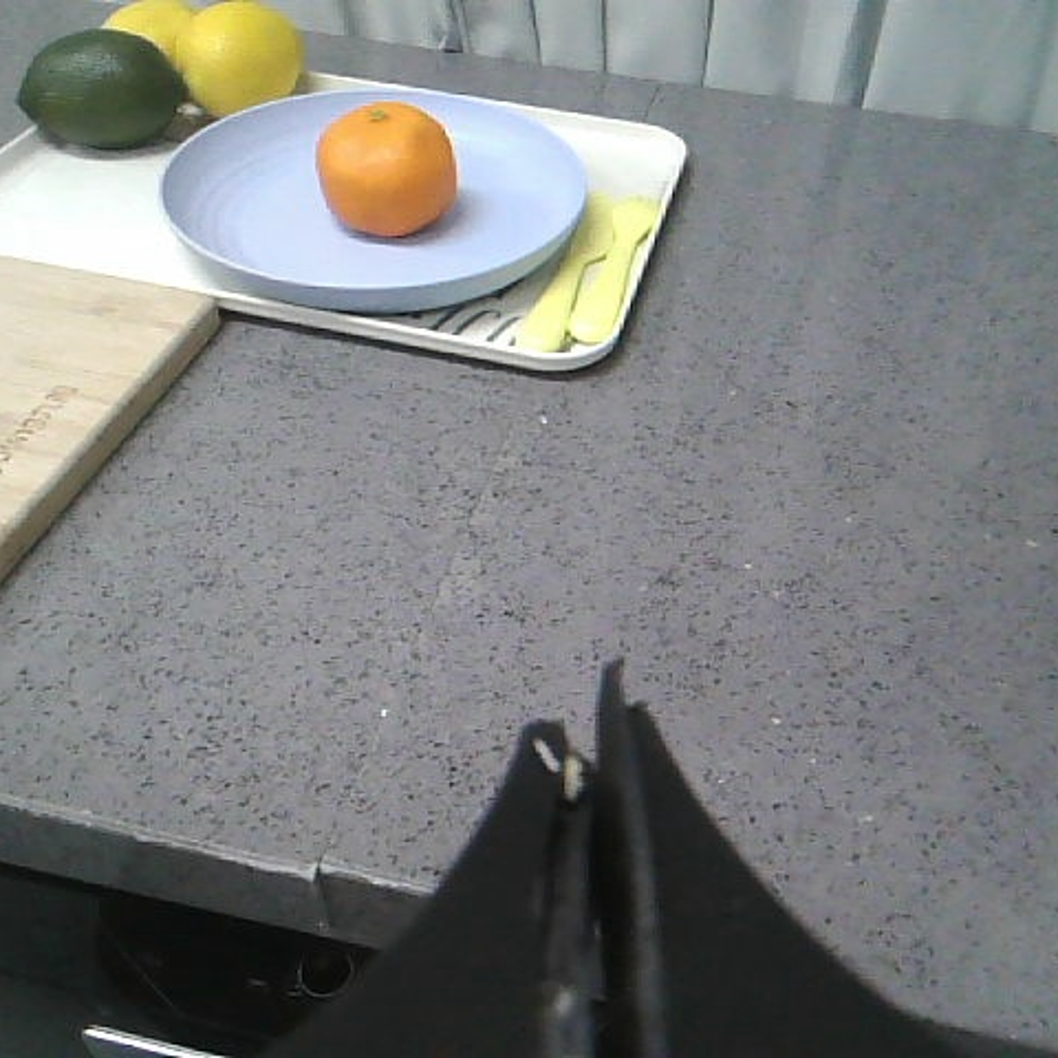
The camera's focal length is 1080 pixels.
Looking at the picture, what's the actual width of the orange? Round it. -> Approx. 3 inches
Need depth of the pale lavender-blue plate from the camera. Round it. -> Approx. 24 inches
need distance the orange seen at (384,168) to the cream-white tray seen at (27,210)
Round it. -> Approx. 8 inches
